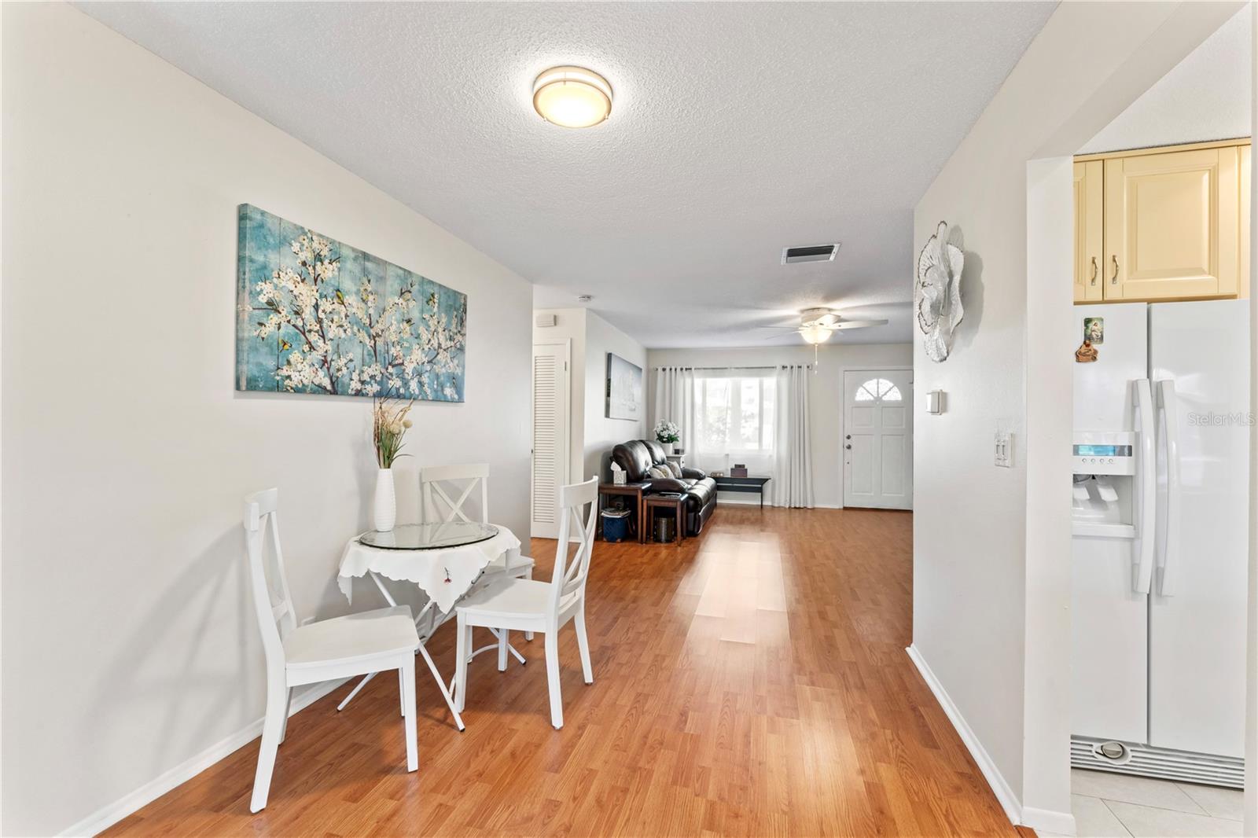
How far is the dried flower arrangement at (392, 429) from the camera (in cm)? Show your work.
Edges: (388, 398), (388, 469)
Physical span ≈ 34.0 cm
Span in pixels = 469 − 398 = 71 px
Focal length ≈ 540 px
Depth = focal length × physical span ÷ span in pixels = 540 × 34.0 ÷ 71 = 258.6 cm
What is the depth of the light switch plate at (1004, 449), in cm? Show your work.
Edges: (1004, 430), (1004, 467)
Physical span ≈ 12.3 cm
Span in pixels = 467 − 430 = 37 px
Depth = focal length × physical span ÷ span in pixels = 540 × 12.3 ÷ 37 = 179.5 cm
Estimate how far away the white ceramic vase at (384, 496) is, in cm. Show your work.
Edges: (383, 468), (385, 531)
Physical span ≈ 29.9 cm
Span in pixels = √((385 − 383)² + (531 − 468)²) = 63 px
Depth = focal length × physical span ÷ span in pixels = 540 × 29.9 ÷ 63 = 256.3 cm
